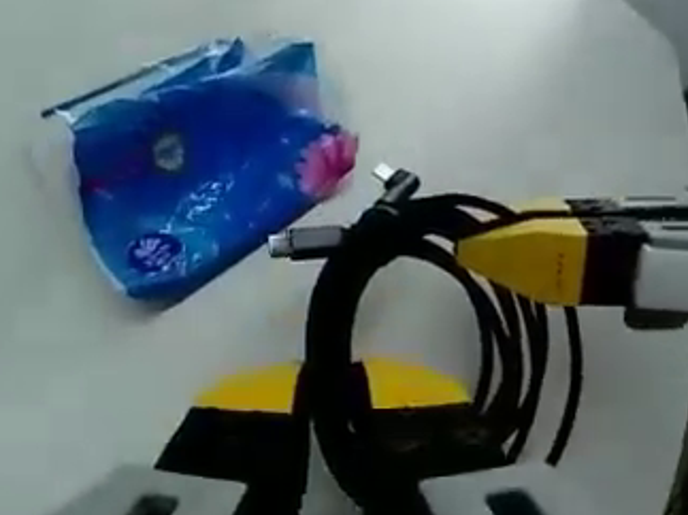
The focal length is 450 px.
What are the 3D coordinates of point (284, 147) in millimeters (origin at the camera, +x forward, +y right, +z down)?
(200, -27, -50)

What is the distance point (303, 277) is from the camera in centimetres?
18.2

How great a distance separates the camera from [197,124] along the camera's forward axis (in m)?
0.172

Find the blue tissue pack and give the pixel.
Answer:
(199,162)

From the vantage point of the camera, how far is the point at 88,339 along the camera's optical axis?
0.446ft

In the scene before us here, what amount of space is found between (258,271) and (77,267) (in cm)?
7.1

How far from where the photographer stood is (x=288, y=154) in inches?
7.85

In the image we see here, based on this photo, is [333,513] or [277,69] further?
[277,69]

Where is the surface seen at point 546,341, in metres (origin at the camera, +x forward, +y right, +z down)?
(0.170, 0.082, 0.038)

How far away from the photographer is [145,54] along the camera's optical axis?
20.8cm

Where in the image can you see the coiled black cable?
(433, 330)

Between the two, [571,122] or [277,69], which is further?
[571,122]

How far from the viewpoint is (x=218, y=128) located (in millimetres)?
180

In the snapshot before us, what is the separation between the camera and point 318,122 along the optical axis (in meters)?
0.209

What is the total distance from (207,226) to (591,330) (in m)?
0.209

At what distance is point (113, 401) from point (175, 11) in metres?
0.228

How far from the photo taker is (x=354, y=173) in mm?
221

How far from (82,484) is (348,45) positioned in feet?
0.948

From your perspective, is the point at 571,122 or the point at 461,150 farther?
the point at 571,122
